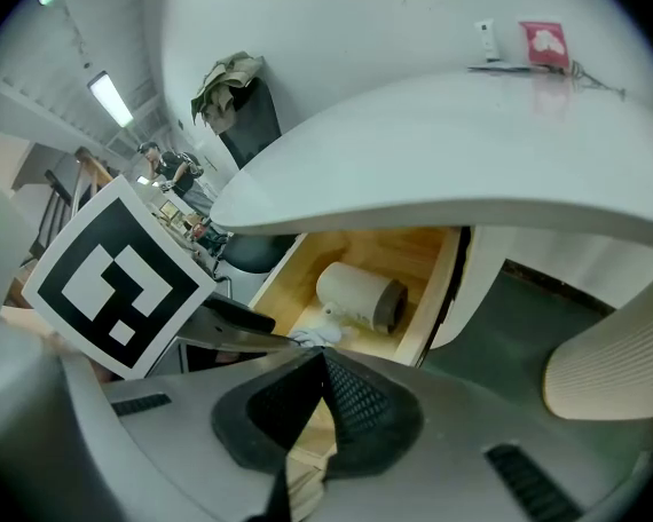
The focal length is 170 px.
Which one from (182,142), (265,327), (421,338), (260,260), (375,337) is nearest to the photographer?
(421,338)

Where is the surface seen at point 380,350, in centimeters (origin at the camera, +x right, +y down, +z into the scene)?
(7.4, 12.0, 21.1)

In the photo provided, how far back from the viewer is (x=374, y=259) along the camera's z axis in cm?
30.3

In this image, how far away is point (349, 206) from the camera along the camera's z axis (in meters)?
0.045

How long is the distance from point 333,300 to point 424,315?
120 millimetres

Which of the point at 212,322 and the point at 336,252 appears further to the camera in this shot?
the point at 336,252

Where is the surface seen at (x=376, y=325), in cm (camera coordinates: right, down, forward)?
(5.8, 7.5, 19.0)

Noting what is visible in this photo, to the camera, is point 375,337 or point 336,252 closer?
point 375,337

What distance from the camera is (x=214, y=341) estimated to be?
0.264 feet

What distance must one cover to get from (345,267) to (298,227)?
7.38 inches

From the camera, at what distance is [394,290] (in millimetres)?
192

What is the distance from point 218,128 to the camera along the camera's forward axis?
65.1 cm

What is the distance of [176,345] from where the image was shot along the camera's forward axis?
6.1 cm

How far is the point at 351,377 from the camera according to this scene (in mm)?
75

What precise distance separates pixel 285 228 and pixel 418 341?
0.428ft

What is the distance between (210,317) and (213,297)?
5.9 centimetres

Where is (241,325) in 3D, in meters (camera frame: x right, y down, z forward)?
(-0.094, 0.071, 0.171)

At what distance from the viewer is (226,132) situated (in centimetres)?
71.6

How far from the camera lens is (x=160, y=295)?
55mm

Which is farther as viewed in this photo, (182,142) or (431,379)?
(182,142)

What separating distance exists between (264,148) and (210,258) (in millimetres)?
1981

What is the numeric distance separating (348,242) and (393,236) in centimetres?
10.7

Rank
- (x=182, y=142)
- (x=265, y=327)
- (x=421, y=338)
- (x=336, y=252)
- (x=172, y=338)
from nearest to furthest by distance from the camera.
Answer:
(x=172, y=338) → (x=421, y=338) → (x=265, y=327) → (x=336, y=252) → (x=182, y=142)
